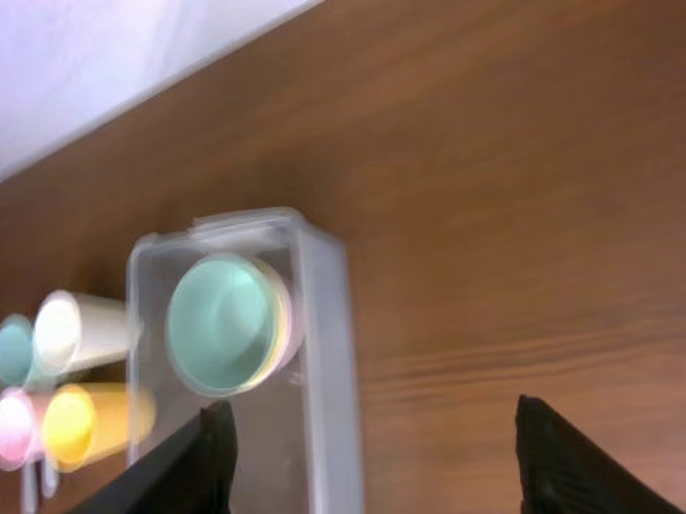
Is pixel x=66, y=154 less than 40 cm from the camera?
No.
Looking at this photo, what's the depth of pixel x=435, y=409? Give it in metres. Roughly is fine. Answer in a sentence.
From where the picture was taken, pixel x=435, y=409 is about 0.39 m away.
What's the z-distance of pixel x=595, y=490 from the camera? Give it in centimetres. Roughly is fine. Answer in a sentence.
Pixel x=595, y=490 lies at roughly 6 cm from the camera.
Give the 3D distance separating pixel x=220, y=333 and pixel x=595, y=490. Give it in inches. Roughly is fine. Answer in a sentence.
The segment joining pixel x=220, y=333 and pixel x=595, y=490 has a length of 17 in.
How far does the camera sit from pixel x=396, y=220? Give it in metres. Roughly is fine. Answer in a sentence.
Relative to the camera, pixel x=396, y=220 sits at a depth of 0.43 m.
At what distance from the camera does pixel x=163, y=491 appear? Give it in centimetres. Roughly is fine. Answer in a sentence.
Looking through the camera, pixel x=163, y=491 is about 7 cm away.
